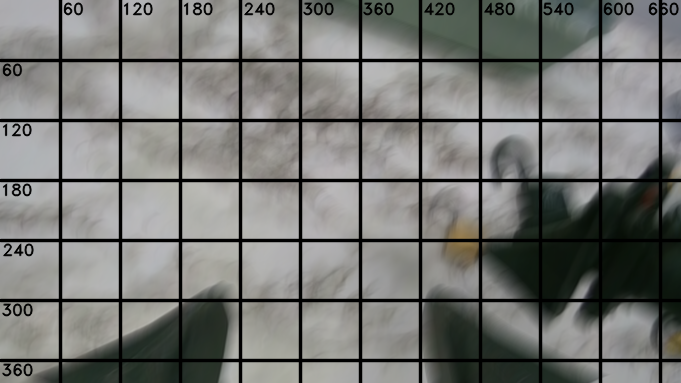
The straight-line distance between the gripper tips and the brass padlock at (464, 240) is 35.2 centimetres.
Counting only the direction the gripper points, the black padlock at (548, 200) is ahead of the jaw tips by 28.8 centimetres.
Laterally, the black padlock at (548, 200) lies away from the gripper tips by 22.5 centimetres to the right.
